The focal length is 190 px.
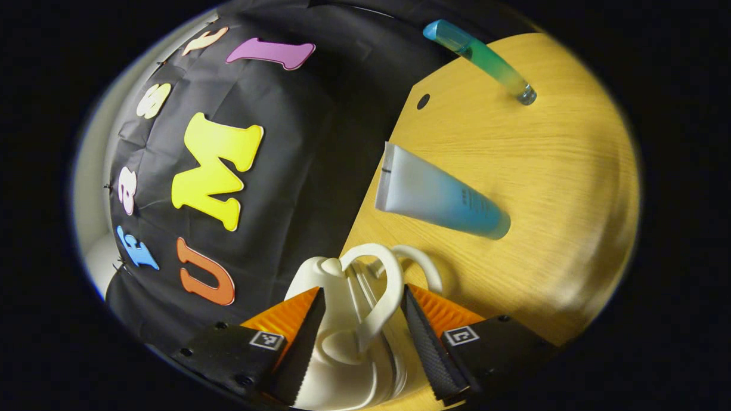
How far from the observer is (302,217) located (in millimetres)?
491

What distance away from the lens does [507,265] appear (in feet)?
0.448

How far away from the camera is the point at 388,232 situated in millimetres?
373

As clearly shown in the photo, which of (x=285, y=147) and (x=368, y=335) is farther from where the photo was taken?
(x=285, y=147)

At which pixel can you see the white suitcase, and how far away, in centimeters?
[342, 348], 9.6 centimeters

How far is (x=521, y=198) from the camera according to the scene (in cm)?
14.5

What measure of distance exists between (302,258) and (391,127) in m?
0.505

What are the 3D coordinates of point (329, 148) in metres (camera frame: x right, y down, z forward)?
(-0.093, -0.167, 0.463)

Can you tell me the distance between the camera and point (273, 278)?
0.519 metres

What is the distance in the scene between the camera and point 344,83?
1.380ft

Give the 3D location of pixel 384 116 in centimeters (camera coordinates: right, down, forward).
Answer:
(5.3, -28.5, 47.7)

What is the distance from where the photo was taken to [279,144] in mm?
428

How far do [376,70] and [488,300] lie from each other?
2.104 feet

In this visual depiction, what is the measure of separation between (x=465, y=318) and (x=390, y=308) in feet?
0.172

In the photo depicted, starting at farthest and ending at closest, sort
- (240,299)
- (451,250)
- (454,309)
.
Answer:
(240,299), (451,250), (454,309)

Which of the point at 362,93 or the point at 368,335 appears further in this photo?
the point at 362,93

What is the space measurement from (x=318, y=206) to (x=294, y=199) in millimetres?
66

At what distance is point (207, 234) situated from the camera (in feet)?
1.448
